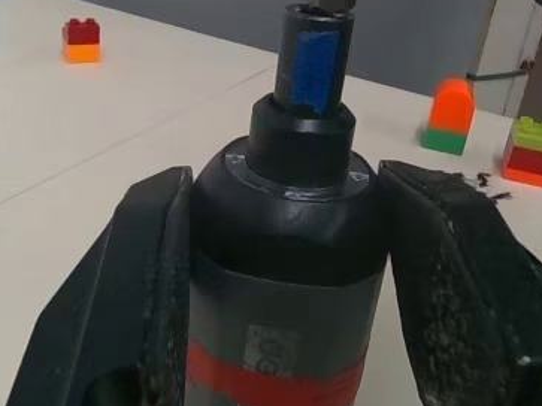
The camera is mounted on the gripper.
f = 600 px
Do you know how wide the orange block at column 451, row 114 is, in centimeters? That'd be about 3.1 centimeters.
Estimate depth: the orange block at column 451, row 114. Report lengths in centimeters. The orange block at column 451, row 114 sits about 46.5 centimeters away.
